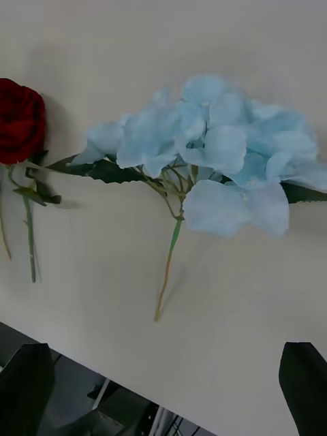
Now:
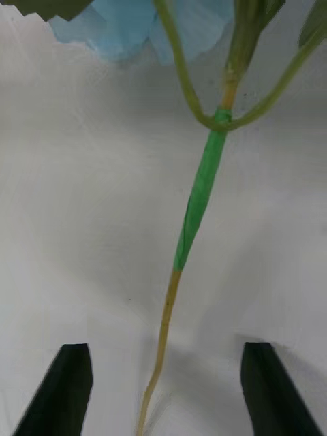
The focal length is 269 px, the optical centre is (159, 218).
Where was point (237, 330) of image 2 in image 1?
[192, 270]
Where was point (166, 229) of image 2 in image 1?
[166, 234]
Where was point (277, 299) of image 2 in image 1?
[204, 259]
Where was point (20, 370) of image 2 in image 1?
[95, 295]
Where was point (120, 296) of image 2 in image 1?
[148, 258]
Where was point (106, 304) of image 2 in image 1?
[142, 262]
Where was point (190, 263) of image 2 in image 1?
[175, 246]
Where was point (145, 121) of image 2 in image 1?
[158, 196]
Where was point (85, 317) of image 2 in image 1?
[132, 268]
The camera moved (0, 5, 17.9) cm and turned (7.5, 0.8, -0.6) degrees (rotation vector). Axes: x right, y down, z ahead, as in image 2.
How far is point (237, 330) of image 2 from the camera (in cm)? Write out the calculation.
Same point in image 1: (192, 270)
Lens distortion: small
With the camera's turn undone = (192, 270) rotated by (-7.5, -0.8, 0.6) degrees = (189, 308)
Parallax in x = 189 − 237 = -48 px
Pixels from centre = 189 − 159 = 30 px
Depth = (focal length × move right − pixels from centre × move ahead) / parallax = (269 × 0 − 30 × 17.9) / (-48) = (0 − 537) / (-48) = -537 / (-48) = 11.2 cm
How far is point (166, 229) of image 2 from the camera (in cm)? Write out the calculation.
Same point in image 1: (166, 234)
Lens distortion: small
With the camera's turn undone = (166, 234) rotated by (-7.5, -0.8, 0.6) degrees = (162, 270)
Parallax in y = 270 − 229 = 41 px
Pixels from centre = 270 − 218 = 52 px
Depth = (focal length × move down − pixels from centre × move ahead) / parallax = (269 × 5 − 52 × 17.9) / 41 = (1345 − 930.8) / 41 = 414.2 / 41 = 10.1 cm
